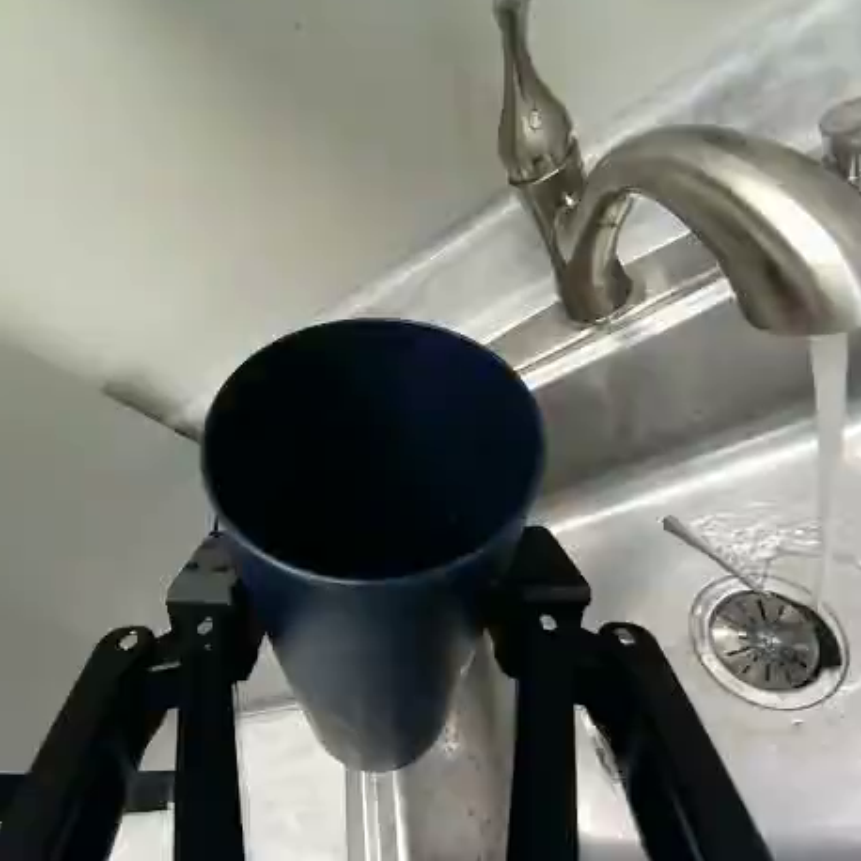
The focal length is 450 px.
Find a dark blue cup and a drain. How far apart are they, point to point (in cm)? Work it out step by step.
Dark blue cup: at (375, 446), depth ≈ 16.1 cm
Drain: at (775, 649), depth ≈ 38.9 cm
Gap in the image plane ≈ 40.4 cm
Depth gap = 38.9 - 16.1 = 22.8 cm
Total distance = √(gap in the image plane² + depth gap²) = √(40.4² + 22.8²) = 46.4 cm
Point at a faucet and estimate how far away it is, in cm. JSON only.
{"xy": [813, 260], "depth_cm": 14.7}
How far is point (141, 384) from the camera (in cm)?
58.3
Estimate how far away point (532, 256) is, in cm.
45.0
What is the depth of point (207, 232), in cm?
43.6
